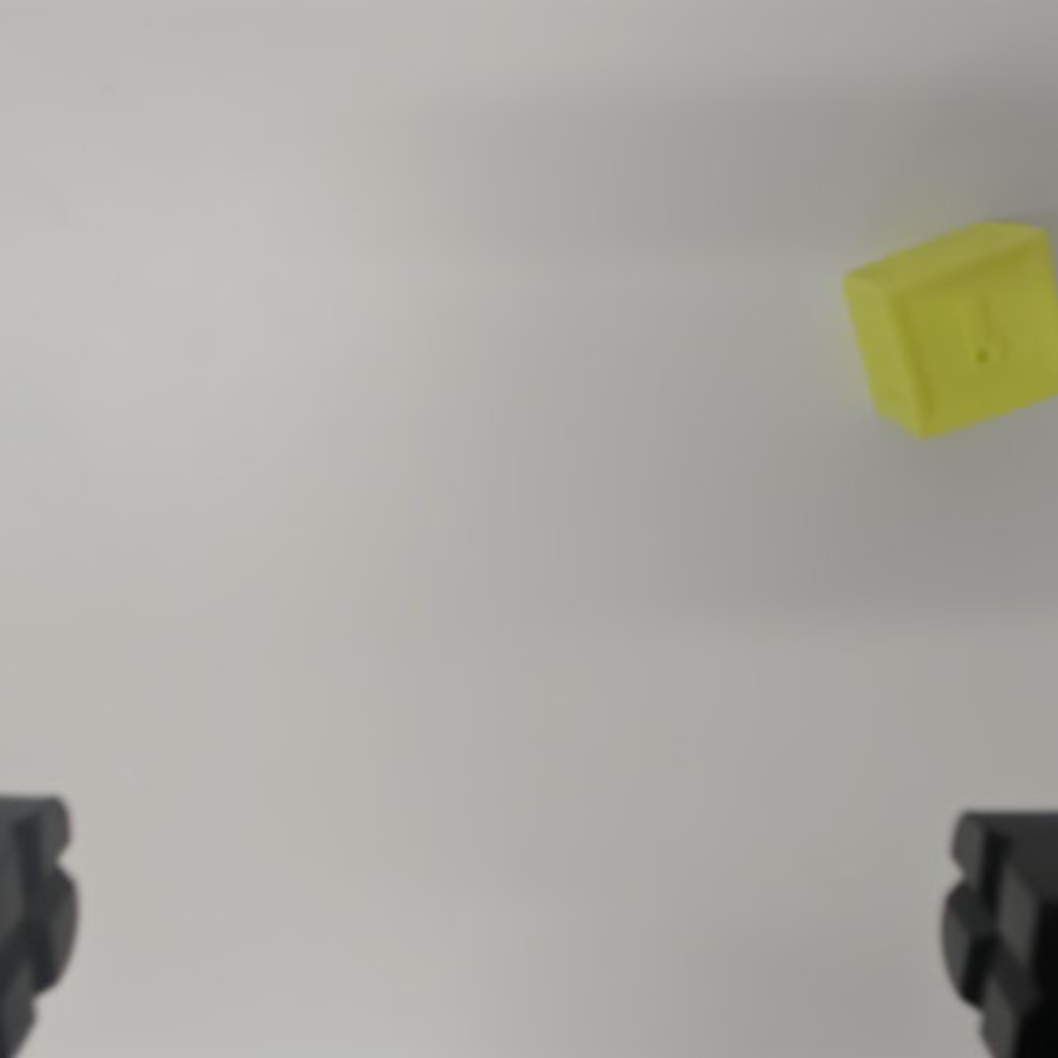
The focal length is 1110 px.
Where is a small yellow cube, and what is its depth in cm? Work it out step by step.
Location: (962, 327)
Edges: (937, 236), (986, 417)
Span in pixels = sqrt((986 - 937)**2 + (417 - 236)**2) = 188 px
Actual span ~ 6.7 cm
Distance from the camera = focal length * actual span / span in pixels = 1110 * 6.7 / 188 = 39.6 cm
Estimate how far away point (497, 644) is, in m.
0.459
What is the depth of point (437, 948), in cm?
50.5
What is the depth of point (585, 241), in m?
0.411
